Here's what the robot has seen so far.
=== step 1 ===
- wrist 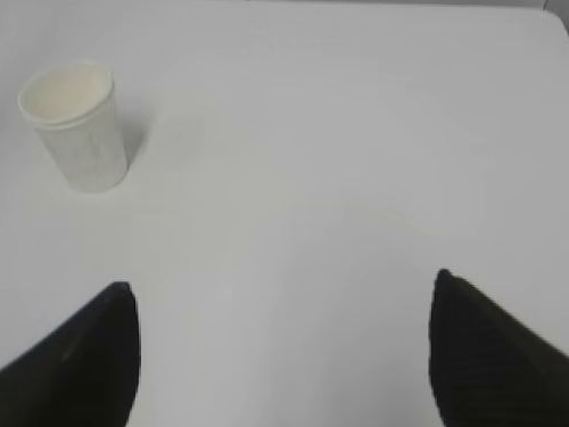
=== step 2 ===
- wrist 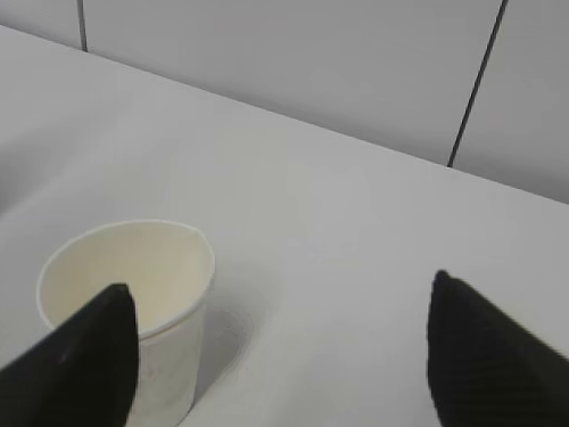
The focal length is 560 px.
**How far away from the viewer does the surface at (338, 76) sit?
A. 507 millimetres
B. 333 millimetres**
A

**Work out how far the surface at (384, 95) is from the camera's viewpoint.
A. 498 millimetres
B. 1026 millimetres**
A

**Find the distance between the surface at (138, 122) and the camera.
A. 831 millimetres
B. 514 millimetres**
B

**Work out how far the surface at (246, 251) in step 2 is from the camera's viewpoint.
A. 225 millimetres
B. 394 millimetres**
B

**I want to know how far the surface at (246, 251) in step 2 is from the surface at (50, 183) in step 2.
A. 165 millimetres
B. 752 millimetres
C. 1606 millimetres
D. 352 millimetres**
A

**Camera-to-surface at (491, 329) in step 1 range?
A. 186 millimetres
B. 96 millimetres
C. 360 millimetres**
B

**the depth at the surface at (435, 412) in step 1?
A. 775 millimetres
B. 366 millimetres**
B

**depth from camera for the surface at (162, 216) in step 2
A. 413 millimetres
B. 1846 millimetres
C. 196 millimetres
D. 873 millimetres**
A

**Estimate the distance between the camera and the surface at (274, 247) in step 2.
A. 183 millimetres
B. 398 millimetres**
B

